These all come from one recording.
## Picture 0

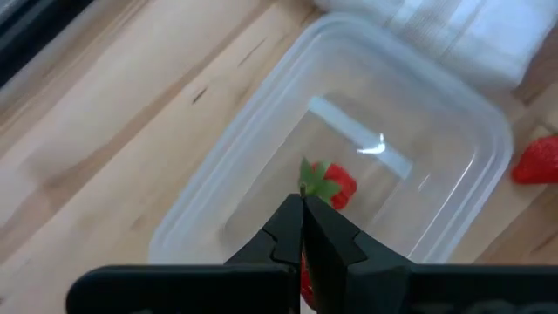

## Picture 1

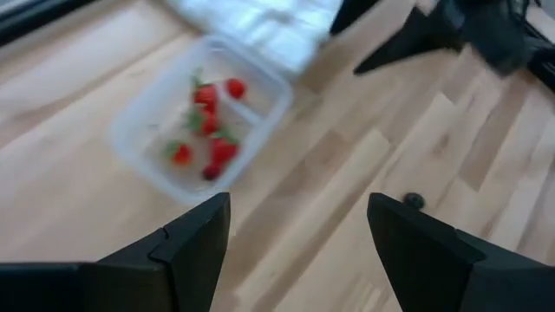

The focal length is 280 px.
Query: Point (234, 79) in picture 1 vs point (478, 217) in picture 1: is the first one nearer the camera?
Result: yes
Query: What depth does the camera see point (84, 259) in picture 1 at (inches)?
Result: 10.4
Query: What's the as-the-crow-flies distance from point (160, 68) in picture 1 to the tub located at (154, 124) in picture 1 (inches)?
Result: 2.9
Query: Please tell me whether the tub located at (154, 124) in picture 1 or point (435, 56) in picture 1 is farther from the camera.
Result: point (435, 56) in picture 1
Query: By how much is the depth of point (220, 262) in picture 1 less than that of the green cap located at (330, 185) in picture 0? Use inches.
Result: 2.6
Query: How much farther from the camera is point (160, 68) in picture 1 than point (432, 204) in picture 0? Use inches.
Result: 6.0
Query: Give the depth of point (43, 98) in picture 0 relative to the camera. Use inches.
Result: 8.0
